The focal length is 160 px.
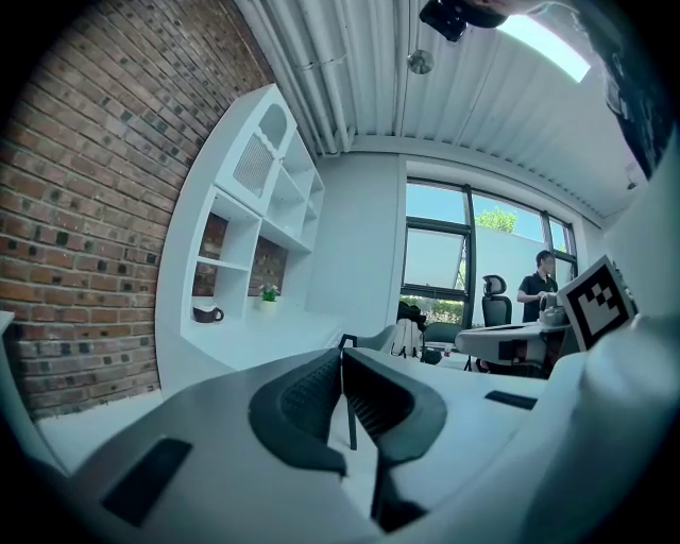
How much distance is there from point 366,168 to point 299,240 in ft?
4.331

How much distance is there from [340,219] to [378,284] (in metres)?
0.776

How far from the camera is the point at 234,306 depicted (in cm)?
64.8

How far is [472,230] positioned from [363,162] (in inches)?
63.45

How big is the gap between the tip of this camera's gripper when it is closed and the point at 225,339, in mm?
517

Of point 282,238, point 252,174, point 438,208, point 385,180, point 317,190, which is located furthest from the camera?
point 438,208

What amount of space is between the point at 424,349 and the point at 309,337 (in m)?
1.183

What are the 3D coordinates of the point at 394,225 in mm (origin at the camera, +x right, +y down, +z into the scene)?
(567, -476, 1569)

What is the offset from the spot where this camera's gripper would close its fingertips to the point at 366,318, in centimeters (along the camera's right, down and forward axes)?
(24.4, 39.0, 137.9)

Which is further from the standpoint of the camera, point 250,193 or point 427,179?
point 427,179

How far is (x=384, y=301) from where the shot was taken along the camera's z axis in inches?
58.69

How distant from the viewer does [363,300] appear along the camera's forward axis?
59.46 inches

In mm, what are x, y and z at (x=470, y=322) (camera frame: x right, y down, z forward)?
(1576, 612, 1579)

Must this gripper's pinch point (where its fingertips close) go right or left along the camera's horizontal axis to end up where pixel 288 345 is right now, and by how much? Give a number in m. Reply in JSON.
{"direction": "left", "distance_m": 0.187}

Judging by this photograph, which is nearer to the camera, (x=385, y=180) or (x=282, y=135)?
(x=282, y=135)

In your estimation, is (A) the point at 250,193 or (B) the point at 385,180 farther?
(B) the point at 385,180

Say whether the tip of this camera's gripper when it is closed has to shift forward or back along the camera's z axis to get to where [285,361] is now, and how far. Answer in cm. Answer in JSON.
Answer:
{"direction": "back", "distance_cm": 2.6}

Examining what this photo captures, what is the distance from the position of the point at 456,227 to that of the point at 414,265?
0.729m

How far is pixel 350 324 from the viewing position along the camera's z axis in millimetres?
1496

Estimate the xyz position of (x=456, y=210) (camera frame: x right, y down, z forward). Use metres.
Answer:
(1.560, -0.818, 1.794)

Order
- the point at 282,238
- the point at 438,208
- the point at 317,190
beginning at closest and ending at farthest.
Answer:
the point at 282,238 → the point at 317,190 → the point at 438,208

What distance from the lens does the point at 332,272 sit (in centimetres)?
157.6

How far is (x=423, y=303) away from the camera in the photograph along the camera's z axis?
1.754 meters

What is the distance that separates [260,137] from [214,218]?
47.8cm

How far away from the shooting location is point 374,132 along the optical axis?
5.303 ft

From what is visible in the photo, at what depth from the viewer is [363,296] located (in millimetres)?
1514

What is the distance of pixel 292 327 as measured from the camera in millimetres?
745
